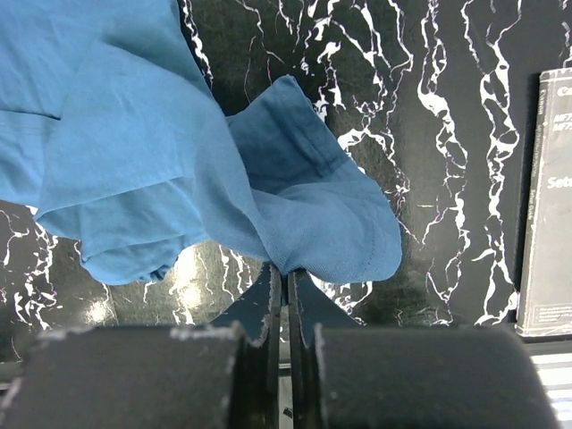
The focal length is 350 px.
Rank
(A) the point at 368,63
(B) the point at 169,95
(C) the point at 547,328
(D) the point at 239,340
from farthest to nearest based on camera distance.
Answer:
(C) the point at 547,328
(A) the point at 368,63
(B) the point at 169,95
(D) the point at 239,340

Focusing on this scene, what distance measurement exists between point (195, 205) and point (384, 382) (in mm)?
279

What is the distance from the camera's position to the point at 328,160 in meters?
0.279

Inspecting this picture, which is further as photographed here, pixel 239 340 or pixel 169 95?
pixel 169 95

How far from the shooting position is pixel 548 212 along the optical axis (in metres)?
0.324

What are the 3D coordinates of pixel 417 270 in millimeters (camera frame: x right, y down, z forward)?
(130, 53, 355)

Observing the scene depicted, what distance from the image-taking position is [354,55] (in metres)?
0.301

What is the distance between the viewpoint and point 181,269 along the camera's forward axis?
0.358 metres

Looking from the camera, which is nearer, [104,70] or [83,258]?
[104,70]

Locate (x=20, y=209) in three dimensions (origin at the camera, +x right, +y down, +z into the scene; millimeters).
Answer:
(-268, -9, 344)

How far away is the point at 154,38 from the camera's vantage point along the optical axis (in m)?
0.277

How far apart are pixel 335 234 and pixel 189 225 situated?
7.42 inches

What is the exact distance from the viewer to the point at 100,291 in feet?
1.205

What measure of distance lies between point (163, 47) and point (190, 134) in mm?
93

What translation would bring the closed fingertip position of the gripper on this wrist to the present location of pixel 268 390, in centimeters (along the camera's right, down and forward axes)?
(-0.2, 0.8, -9.3)

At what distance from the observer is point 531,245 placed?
33.5 cm

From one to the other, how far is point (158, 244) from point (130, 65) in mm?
148

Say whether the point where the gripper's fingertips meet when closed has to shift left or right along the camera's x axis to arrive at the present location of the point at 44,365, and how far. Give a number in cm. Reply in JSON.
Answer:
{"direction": "left", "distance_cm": 2.1}

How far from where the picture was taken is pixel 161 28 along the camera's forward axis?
277 mm

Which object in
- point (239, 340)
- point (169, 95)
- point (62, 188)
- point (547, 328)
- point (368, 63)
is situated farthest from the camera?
point (547, 328)

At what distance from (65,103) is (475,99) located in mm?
355

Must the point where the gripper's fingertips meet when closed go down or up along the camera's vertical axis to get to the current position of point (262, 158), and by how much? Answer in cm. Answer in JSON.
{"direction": "up", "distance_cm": 6.8}

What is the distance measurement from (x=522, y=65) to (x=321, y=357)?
365mm

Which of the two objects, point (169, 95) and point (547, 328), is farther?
point (547, 328)

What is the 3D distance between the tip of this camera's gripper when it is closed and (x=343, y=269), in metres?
0.025

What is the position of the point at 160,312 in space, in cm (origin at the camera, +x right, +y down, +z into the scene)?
(-13.8, 10.1, 37.3)

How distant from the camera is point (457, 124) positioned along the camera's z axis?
31.6 centimetres
